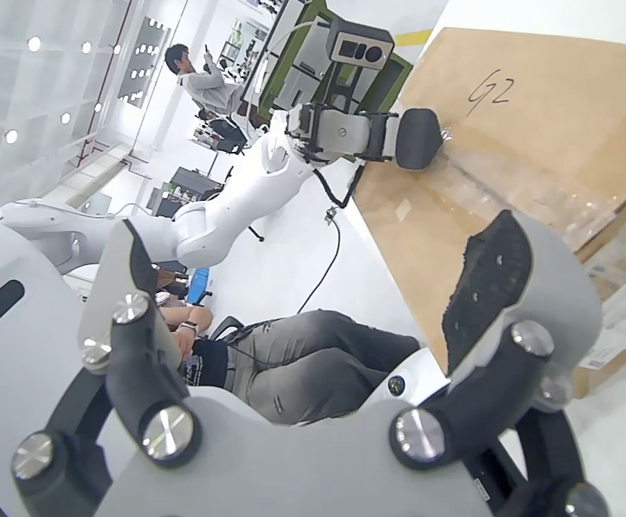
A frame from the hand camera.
How far from the spot at pixel 551,56 is the spot at pixel 307,30 (inches)?
=> 67.6 inches
Checking: how far is the spot at pixel 201,162 from my camera right now (inches)?
=> 240.7 inches
Give me the direct distance from the spot at pixel 201,162 to the spot at pixel 194,363. Report lengths in inches.
=> 224.6 inches
From this vantage point, how far off is the spot at pixel 516,208 (inches)?
=> 8.8 inches
Distance of the spot at pixel 274,243 from the lens (inches)?
=> 128.5 inches
Estimate the camera's range to the spot at pixel 194,363. Report lengths in inches.
=> 44.4 inches
